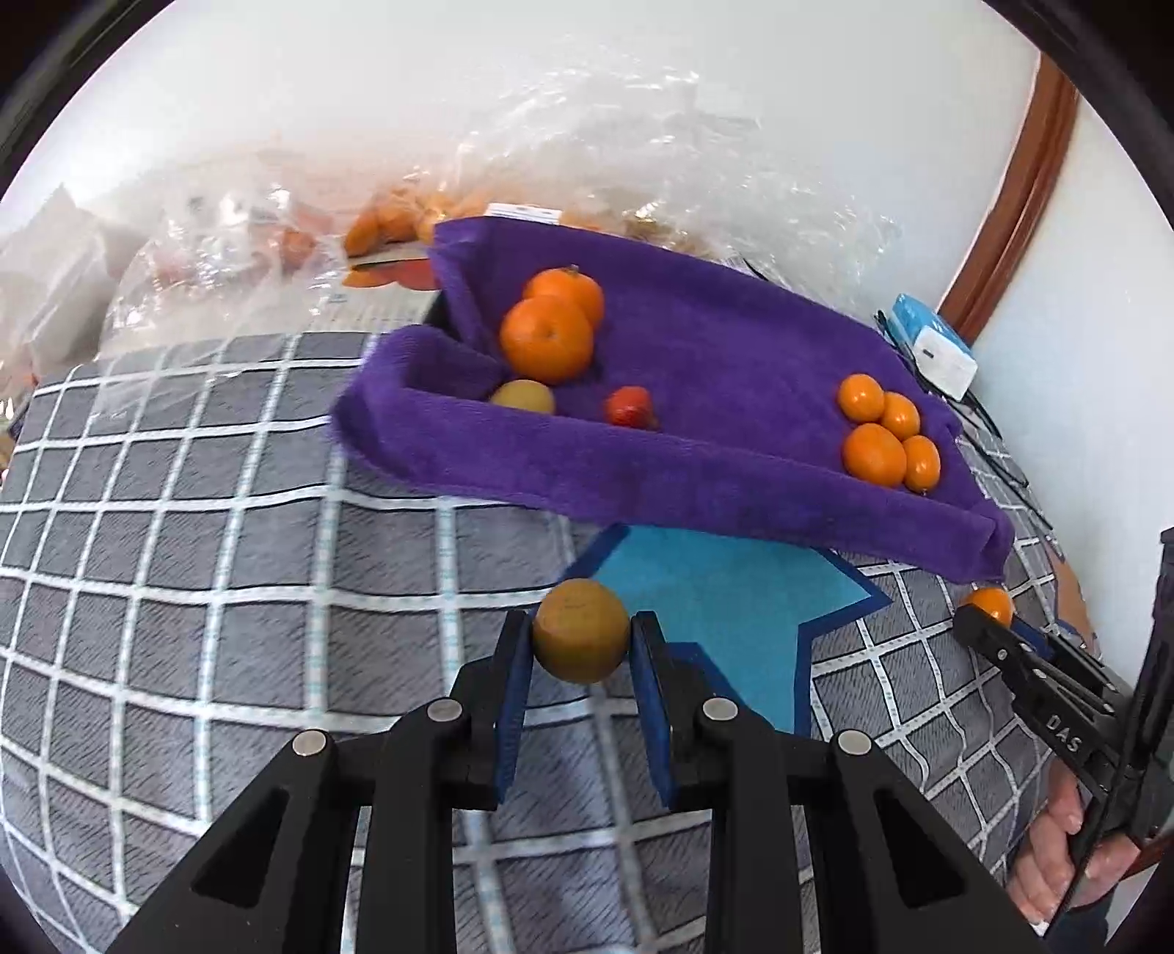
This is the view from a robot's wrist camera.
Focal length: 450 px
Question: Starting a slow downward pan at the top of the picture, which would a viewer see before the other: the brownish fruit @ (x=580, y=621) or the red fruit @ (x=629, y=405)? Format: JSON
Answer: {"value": "the red fruit"}

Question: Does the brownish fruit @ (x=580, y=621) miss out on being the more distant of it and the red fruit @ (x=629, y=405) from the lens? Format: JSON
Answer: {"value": "yes"}

